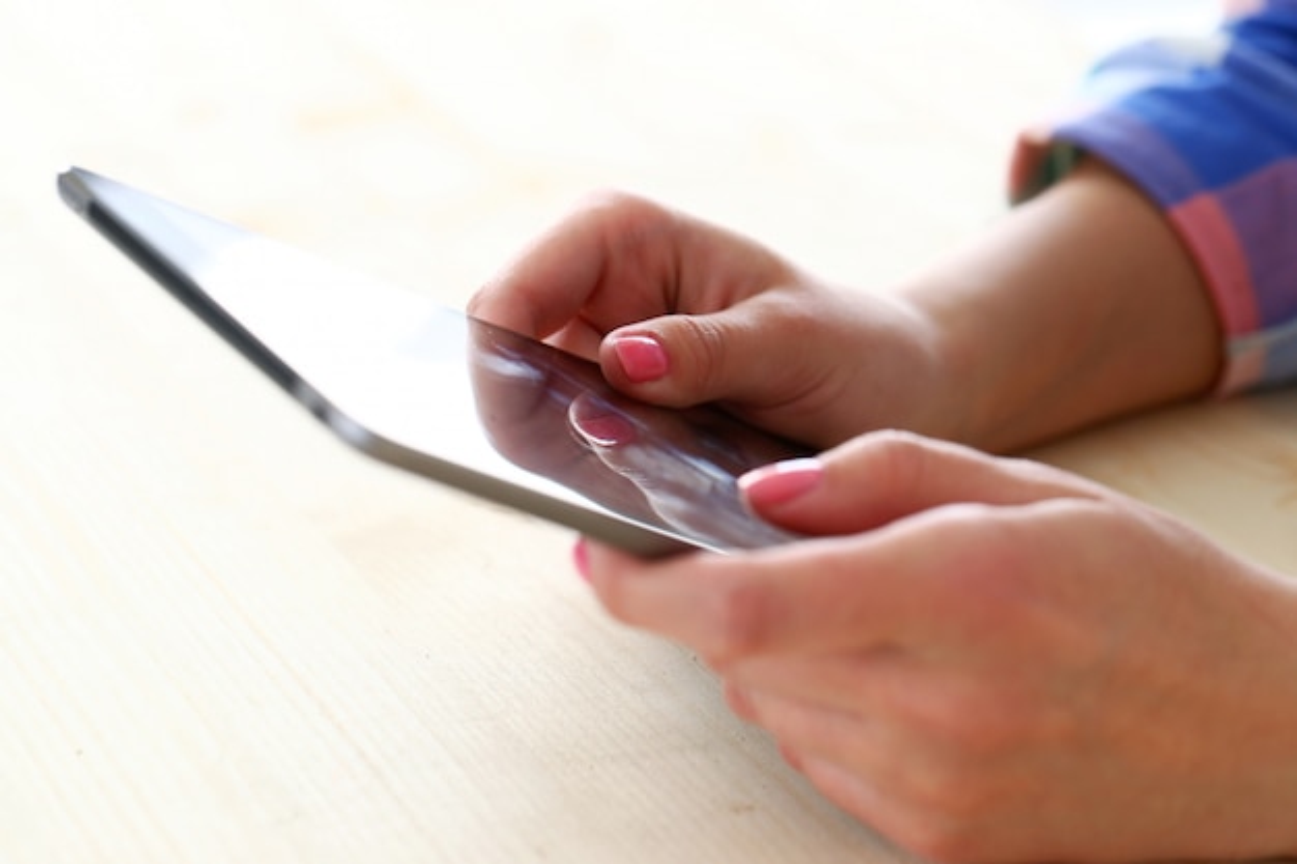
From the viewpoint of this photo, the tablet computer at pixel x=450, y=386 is 51.5 cm away.
